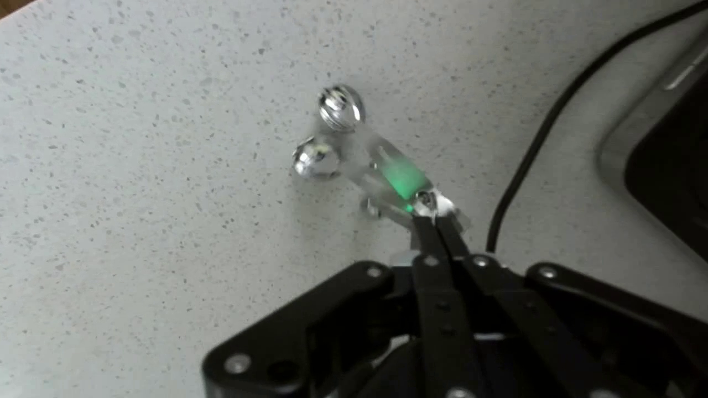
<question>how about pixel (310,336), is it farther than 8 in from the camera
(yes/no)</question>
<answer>no</answer>
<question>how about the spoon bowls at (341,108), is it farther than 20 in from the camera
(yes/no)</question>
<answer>no</answer>
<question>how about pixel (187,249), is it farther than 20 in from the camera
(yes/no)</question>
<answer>no</answer>
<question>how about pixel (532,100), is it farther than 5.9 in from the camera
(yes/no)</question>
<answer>yes</answer>
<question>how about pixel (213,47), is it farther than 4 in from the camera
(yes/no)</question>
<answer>yes</answer>
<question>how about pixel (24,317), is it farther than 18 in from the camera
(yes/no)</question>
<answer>no</answer>
